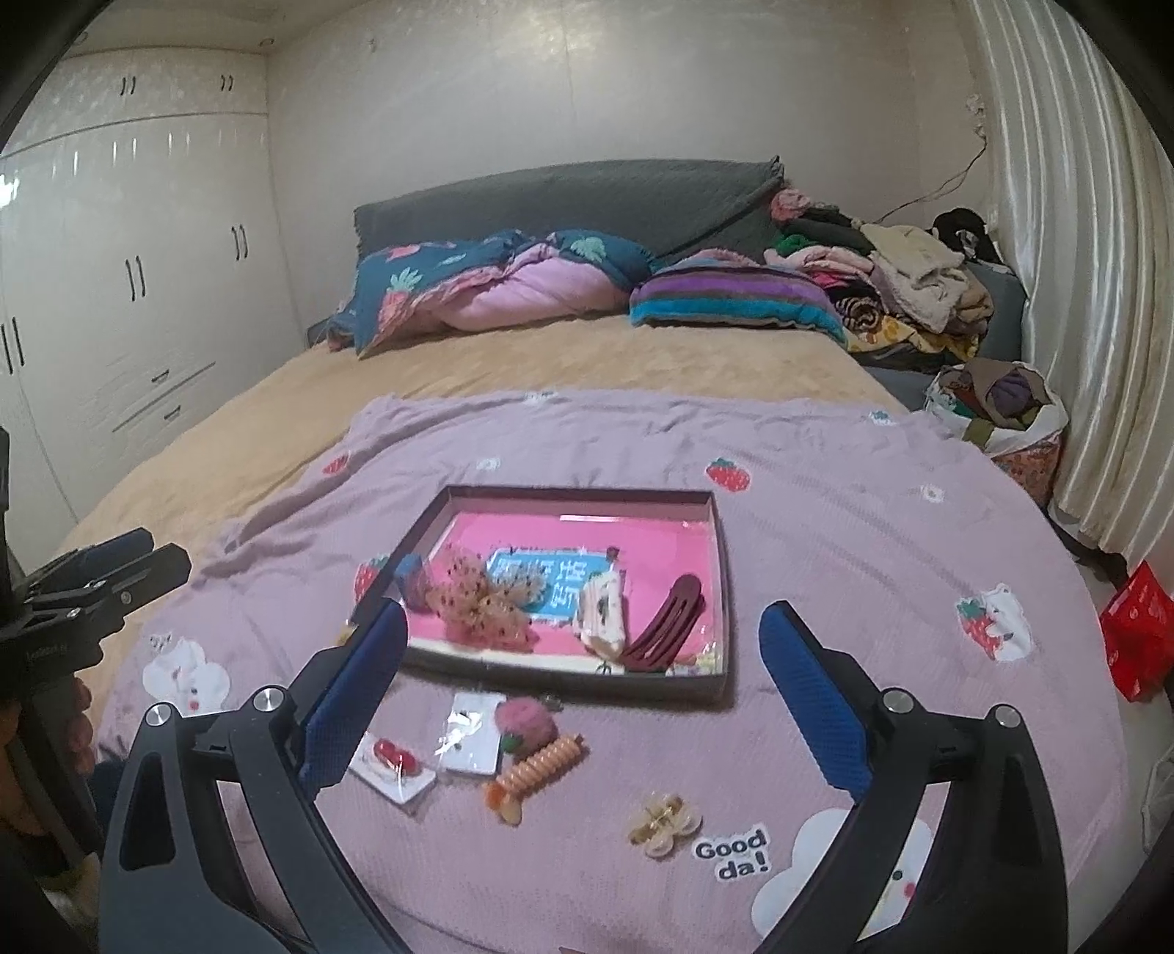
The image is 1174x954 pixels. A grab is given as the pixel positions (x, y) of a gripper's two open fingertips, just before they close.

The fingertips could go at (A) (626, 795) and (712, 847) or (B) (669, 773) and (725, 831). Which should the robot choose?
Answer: A

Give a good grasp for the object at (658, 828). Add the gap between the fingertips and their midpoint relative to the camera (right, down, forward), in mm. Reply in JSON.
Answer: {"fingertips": [[640, 800], [695, 846]], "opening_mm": 49, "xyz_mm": [52, 211, 216]}

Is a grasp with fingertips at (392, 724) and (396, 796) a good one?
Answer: Yes

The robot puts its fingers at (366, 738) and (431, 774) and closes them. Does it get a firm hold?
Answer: Yes

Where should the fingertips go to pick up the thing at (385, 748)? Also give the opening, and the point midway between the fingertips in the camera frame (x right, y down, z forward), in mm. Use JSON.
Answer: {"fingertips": [[382, 778], [411, 738]], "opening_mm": 41, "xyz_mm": [-134, 198, 259]}

